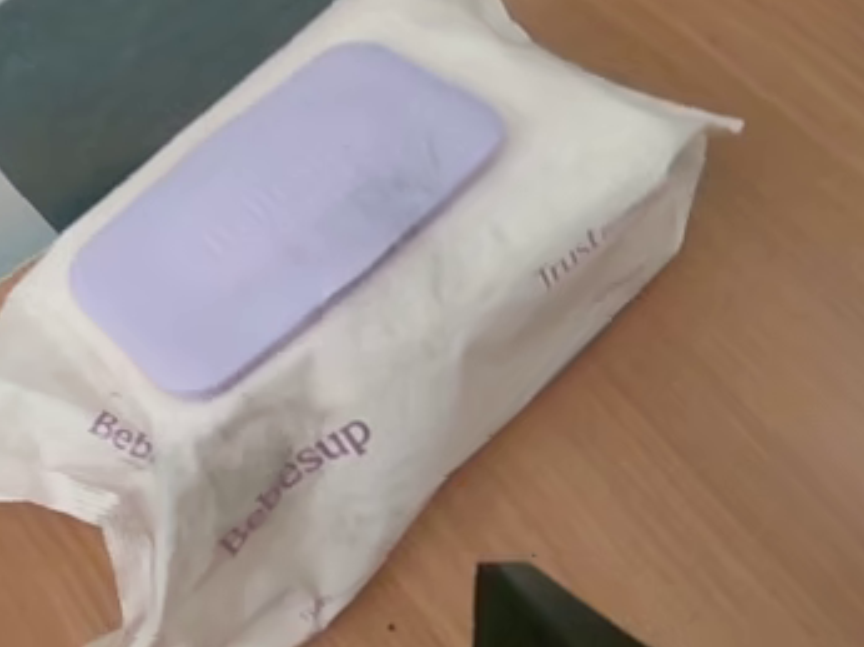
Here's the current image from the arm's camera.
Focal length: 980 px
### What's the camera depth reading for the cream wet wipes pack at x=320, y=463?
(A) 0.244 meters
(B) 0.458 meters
A

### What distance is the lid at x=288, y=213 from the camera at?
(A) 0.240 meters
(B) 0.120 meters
A

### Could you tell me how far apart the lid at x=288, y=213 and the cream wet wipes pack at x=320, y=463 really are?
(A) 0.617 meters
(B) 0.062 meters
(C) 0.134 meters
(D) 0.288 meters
B

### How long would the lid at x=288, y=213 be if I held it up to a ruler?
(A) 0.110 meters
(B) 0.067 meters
A

